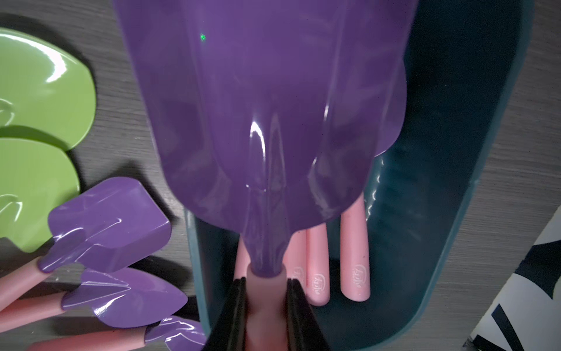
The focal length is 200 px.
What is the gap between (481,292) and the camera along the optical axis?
249 millimetres

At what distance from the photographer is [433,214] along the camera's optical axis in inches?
5.24

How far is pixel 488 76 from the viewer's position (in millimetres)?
100

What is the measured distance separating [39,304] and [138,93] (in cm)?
20.2

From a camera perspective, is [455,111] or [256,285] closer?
[256,285]

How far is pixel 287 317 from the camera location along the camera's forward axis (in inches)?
2.80

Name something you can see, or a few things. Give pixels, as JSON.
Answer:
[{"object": "purple shovel", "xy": [266, 121]}]

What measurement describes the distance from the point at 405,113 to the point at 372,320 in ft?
0.532

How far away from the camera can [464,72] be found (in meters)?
0.109

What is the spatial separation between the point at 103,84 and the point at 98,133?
0.034m

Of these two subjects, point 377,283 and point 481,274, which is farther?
point 481,274

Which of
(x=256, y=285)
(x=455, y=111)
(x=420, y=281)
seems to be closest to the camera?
(x=256, y=285)

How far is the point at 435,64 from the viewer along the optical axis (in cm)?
12.3

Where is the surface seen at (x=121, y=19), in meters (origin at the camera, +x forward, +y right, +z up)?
(0.117, -0.089, 0.088)

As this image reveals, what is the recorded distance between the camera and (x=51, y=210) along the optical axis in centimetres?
15.2

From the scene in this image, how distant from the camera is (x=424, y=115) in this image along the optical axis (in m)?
0.135

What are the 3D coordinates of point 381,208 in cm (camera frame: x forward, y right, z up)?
(17.8, 10.1, -2.6)

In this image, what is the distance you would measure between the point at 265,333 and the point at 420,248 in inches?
5.32
